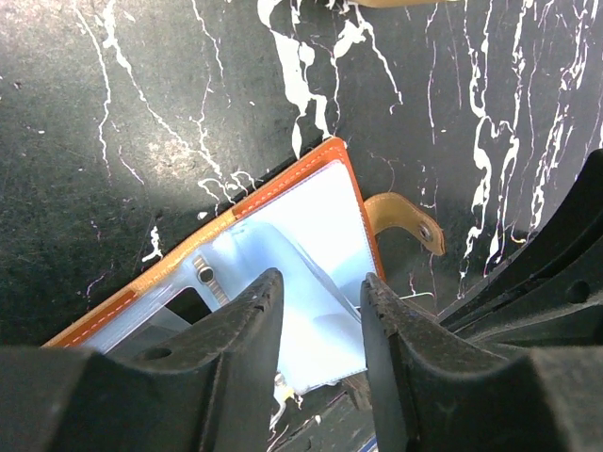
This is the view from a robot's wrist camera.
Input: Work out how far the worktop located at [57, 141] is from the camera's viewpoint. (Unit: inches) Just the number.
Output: 4.6
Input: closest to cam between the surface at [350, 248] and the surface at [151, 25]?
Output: surface at [151, 25]
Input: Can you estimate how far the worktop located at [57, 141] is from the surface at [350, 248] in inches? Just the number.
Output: 4.8
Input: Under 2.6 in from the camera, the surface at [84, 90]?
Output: No.
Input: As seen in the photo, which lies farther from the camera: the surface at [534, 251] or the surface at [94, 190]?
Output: surface at [534, 251]
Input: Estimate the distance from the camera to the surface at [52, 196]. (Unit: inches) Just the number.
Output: 4.7
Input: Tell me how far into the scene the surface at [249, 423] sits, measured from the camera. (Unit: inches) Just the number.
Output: 3.4
